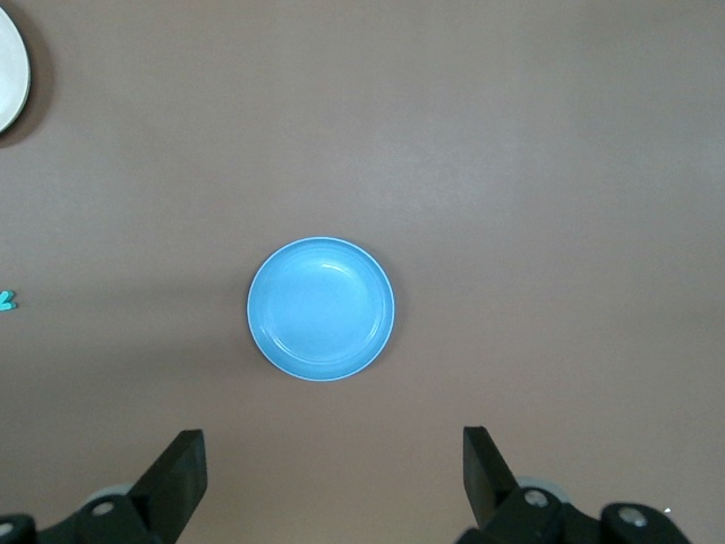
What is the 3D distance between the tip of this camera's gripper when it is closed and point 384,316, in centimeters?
44.1

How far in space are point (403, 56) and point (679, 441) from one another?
69.7 centimetres

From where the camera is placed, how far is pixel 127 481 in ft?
2.075

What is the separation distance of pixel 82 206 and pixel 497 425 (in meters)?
0.660

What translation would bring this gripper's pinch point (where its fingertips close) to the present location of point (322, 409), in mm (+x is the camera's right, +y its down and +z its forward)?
(-51, 136, 468)

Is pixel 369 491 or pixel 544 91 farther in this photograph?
pixel 369 491

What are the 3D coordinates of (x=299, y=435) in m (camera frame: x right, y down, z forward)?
(-0.095, 0.235, 0.635)

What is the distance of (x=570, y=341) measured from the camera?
63.5cm

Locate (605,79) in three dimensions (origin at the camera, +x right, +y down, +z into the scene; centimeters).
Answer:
(32.9, -26.5, 59.3)

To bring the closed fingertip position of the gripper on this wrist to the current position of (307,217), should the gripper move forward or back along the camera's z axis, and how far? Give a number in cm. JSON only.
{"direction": "forward", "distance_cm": 43.4}

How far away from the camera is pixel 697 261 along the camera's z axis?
62.8 cm

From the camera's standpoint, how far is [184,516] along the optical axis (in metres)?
0.128

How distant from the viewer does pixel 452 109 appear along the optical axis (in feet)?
1.936

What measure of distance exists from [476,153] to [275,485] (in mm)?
557

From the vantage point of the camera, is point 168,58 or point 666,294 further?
point 666,294

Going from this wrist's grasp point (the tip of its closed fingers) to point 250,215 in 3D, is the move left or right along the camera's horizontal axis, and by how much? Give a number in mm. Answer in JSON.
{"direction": "left", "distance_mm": 144}

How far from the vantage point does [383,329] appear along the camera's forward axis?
1.980 ft

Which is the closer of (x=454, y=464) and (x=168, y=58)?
(x=168, y=58)

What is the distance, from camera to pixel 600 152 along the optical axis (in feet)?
1.982

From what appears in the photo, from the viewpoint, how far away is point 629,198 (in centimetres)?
61.3

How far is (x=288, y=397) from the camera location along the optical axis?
627 mm

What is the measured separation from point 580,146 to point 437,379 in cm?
38.2

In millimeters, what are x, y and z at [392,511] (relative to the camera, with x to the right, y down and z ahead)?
(41, 358, 656)

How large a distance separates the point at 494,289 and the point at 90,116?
1.946 ft

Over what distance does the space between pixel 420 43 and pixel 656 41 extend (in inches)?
12.69
